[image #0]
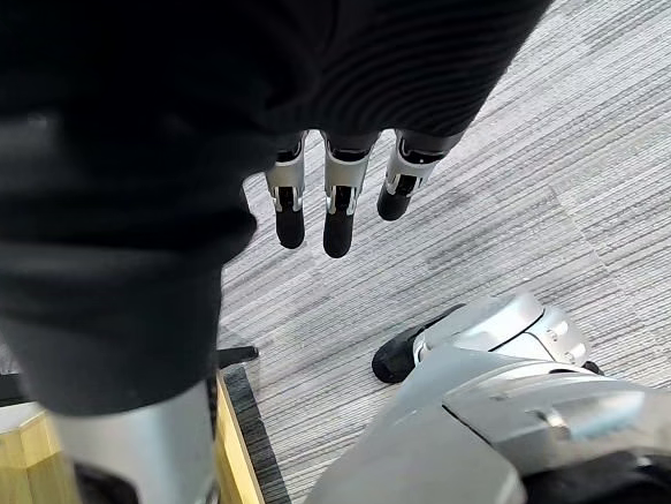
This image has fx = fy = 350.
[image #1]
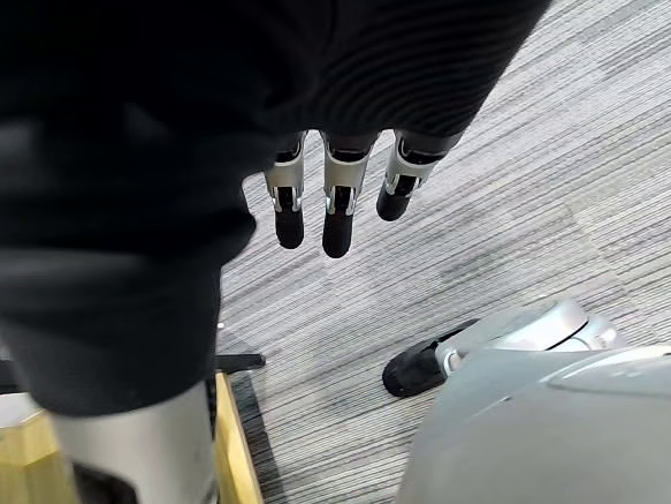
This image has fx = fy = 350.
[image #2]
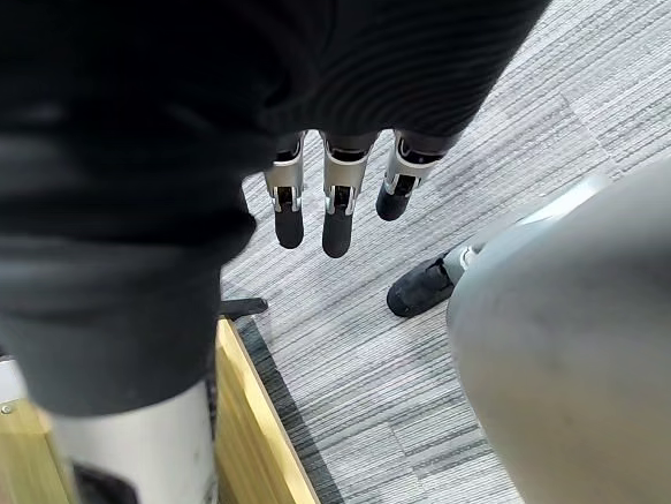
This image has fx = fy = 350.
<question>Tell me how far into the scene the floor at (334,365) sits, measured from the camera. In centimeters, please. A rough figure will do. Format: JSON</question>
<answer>{"answer_cm": 59}</answer>
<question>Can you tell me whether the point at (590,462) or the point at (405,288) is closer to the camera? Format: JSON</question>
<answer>{"answer": "point at (590,462)"}</answer>
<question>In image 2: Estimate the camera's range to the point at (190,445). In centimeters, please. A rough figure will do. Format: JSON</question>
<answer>{"answer_cm": 6}</answer>
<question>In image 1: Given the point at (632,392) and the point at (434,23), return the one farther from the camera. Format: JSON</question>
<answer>{"answer": "point at (632,392)"}</answer>
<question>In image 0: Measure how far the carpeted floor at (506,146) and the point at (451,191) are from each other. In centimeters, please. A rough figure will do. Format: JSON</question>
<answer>{"answer_cm": 10}</answer>
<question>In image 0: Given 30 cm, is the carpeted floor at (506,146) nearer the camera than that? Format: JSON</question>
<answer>{"answer": false}</answer>
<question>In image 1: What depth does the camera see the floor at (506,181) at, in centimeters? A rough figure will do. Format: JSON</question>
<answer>{"answer_cm": 56}</answer>
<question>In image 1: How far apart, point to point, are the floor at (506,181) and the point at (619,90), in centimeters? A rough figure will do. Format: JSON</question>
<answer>{"answer_cm": 20}</answer>
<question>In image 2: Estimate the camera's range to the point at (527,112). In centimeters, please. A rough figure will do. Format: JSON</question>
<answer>{"answer_cm": 51}</answer>
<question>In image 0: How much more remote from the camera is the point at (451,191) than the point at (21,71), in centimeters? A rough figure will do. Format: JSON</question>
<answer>{"answer_cm": 53}</answer>
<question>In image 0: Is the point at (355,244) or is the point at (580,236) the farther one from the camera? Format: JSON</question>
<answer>{"answer": "point at (355,244)"}</answer>
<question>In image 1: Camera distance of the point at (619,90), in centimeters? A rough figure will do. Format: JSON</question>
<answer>{"answer_cm": 53}</answer>
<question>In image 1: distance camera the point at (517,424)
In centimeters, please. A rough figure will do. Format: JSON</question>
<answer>{"answer_cm": 10}</answer>
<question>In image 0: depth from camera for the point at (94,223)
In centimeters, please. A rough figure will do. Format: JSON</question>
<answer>{"answer_cm": 4}</answer>
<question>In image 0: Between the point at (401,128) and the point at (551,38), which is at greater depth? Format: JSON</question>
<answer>{"answer": "point at (551,38)"}</answer>
